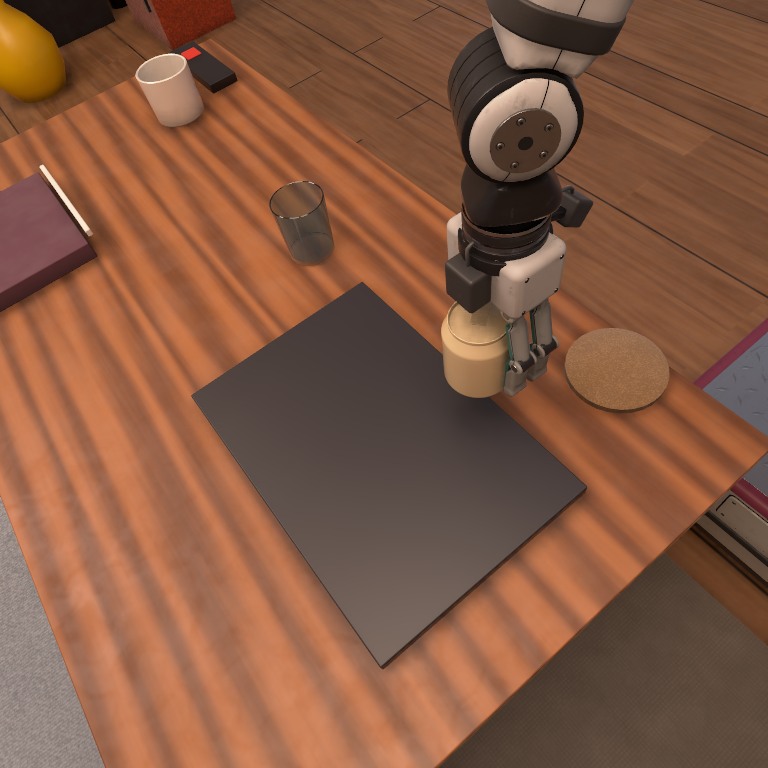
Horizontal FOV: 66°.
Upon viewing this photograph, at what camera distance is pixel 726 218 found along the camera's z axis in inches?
53.38

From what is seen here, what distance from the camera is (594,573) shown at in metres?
0.55

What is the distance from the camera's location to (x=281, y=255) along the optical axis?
0.83 m

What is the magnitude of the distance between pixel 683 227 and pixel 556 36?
4.083ft

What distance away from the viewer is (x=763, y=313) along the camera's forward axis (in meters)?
1.20

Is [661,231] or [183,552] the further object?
[661,231]

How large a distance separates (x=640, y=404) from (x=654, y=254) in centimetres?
84.6

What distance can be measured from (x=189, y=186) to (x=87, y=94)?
4.965 ft

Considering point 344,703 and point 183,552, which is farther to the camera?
point 183,552

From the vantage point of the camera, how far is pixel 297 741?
0.50m

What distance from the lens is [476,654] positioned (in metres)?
0.52

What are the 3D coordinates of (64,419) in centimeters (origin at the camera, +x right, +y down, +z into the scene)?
(-39.7, 4.4, 72.6)

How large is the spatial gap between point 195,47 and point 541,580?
3.848 ft

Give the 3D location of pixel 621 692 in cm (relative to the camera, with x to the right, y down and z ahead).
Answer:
(34.5, 44.8, 84.9)

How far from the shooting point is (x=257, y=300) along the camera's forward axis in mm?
791

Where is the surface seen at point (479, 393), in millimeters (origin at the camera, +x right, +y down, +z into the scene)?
(88, 9, 540)

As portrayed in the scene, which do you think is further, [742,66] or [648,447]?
[742,66]

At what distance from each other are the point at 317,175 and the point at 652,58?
1368mm

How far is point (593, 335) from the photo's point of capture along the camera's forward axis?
675 mm

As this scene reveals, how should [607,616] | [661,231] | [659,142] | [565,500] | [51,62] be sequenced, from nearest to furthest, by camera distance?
1. [565,500]
2. [607,616]
3. [661,231]
4. [659,142]
5. [51,62]

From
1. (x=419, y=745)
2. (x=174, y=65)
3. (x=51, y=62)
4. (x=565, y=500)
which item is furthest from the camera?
(x=51, y=62)

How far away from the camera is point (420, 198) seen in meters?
0.86

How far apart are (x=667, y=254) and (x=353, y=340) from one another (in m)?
0.94
